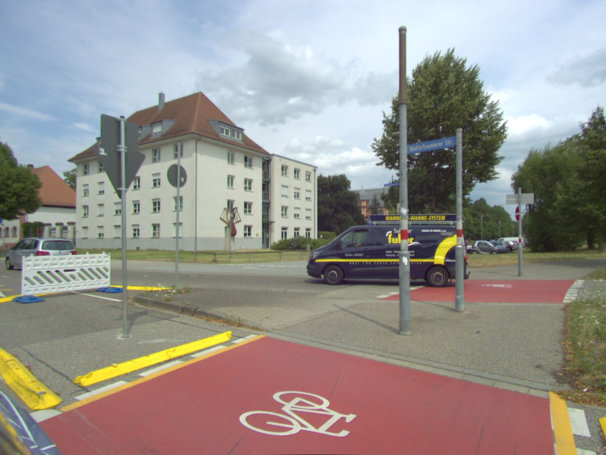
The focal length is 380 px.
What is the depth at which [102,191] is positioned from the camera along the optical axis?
48.5 meters

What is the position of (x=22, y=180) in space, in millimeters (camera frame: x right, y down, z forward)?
(-26215, -4255, 36357)

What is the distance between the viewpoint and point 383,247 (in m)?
11.9

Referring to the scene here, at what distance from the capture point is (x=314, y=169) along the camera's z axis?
57622mm

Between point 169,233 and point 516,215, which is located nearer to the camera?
point 516,215

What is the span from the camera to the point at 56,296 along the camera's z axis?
1048 cm

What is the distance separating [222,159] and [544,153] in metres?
32.3

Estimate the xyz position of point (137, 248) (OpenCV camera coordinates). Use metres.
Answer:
(-18.82, 2.30, 43.75)

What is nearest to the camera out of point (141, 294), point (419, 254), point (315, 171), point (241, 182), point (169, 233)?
point (141, 294)

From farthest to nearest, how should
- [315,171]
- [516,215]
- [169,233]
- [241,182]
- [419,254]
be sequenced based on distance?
[315,171] > [241,182] > [169,233] > [516,215] > [419,254]

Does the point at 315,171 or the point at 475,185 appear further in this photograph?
the point at 315,171

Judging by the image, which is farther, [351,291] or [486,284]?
[486,284]

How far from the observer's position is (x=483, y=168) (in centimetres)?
2056

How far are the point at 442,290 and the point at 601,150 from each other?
14.8 metres

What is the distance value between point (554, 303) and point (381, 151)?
1453 cm

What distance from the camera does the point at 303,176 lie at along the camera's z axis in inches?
2168

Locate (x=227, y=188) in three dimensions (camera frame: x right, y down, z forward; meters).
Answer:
(-8.45, -4.23, 42.58)

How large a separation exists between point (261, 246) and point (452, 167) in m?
29.1

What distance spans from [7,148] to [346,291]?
4038 centimetres

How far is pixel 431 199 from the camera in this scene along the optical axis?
71.8 ft

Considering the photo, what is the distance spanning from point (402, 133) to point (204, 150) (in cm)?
3682

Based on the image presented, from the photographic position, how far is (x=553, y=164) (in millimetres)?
34171

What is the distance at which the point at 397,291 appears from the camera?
34.8ft
